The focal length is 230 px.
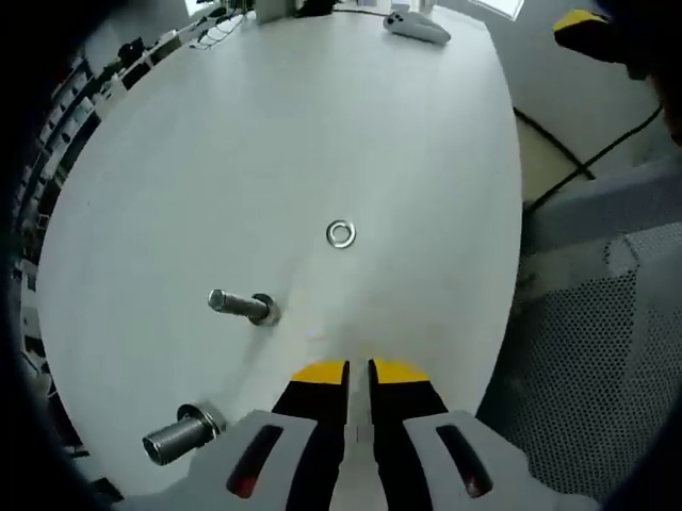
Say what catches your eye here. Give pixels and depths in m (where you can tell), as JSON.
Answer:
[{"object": "stud", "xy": [243, 306], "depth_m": 0.096}, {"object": "white table", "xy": [213, 160], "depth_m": 0.170}, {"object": "white controller", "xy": [418, 27]}, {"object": "washer", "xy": [340, 234], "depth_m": 0.152}]

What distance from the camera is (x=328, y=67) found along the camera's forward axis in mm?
217

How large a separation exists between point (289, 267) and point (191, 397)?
133 millimetres

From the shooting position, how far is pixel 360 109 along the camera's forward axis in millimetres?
189

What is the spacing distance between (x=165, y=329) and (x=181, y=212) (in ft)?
0.336

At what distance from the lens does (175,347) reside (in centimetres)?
12.5

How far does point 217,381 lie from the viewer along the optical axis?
0.122 metres

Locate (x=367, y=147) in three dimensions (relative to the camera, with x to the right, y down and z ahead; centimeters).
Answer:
(1.1, -9.6, 17.4)

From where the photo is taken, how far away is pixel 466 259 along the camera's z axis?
0.150 meters

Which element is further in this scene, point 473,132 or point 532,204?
point 473,132

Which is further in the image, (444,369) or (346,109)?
(346,109)

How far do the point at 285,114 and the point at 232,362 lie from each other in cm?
22.5

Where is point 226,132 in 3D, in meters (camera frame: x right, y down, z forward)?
(-0.134, -0.134, 0.181)

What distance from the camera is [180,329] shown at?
13.0 cm

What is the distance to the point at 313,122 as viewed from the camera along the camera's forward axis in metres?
0.182

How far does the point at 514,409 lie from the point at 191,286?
26.8cm

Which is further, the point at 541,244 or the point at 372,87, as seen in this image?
the point at 372,87

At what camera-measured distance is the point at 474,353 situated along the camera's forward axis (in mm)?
131
